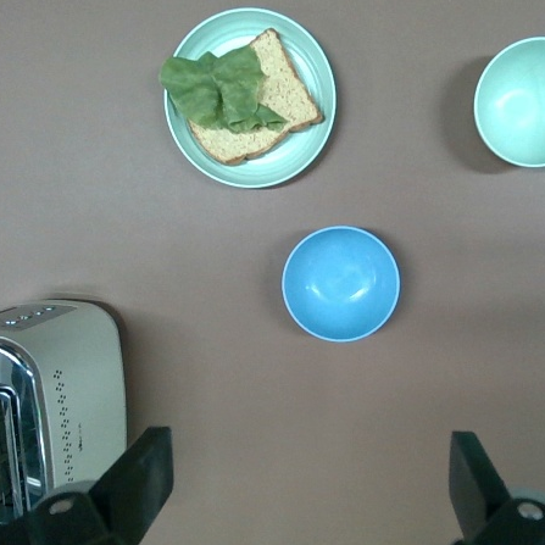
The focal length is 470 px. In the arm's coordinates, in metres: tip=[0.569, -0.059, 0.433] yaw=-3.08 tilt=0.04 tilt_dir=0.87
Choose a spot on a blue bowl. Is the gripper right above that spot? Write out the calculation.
Blue bowl: pixel (340, 284)
Where the gripper would land: (343, 288)
Gap right in the picture ≈ -0.004 m
Gap up in the picture ≈ 0.004 m
Picture right, in the arm's axes = (cos(yaw), sin(yaw)) = (cos(-3.08), sin(-3.08)) = (-0.998, -0.062)
Picture up, in the arm's axes = (-sin(yaw), cos(yaw)) = (0.062, -0.998)
Move = gap right × picture right + gap up × picture up = -0.004 × (-0.998, -0.062) + 0.004 × (0.062, -0.998) = (0.004, -0.004) m
Goal = tip + move = (0.569, -0.059) + (0.004, -0.004) = (0.573, -0.063) m
Distance to move = √(0.004² + (-0.004)²) = 0.006 m
Lined up (within 0.02 m)? 0.006 < 0.02, so yes
